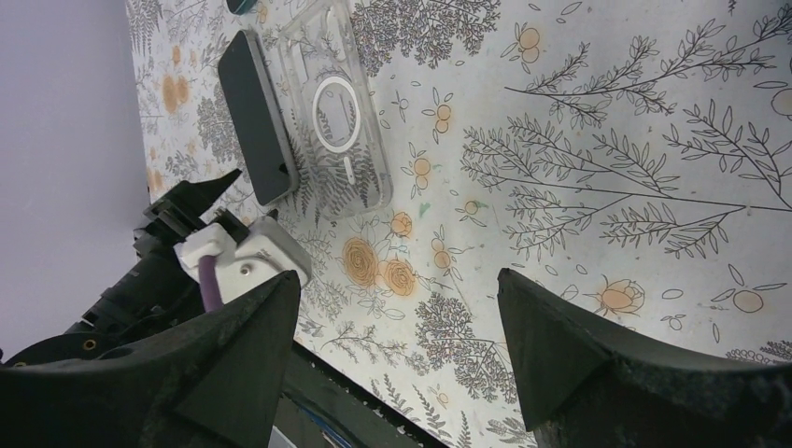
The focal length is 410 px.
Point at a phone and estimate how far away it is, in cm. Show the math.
Position in the image: (260, 128)
Opposite edges: (232, 40), (281, 196)
Apparent size = sqrt((281 - 232)^2 + (196 - 40)^2) = 164 px
True size: about 14.5 cm
Depth = focal length * true size / apparent size = 410 * 14.5 / 164 = 36.2 cm
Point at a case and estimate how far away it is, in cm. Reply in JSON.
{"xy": [339, 139], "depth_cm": 30.3}
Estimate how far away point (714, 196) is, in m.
0.162
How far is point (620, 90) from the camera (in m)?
0.177
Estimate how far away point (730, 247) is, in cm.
16.2
